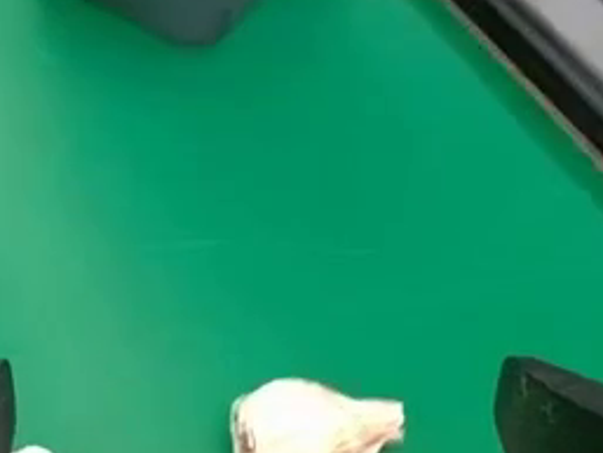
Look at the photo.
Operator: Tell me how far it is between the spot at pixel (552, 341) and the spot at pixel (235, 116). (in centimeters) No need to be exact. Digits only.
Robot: 18
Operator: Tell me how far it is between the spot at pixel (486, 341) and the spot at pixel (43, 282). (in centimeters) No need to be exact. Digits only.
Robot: 19
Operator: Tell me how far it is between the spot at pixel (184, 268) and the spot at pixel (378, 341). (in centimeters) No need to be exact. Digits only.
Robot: 9
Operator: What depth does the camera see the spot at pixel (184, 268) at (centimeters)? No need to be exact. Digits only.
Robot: 33
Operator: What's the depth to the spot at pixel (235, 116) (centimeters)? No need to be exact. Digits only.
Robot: 39
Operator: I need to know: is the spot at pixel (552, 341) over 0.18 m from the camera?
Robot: yes
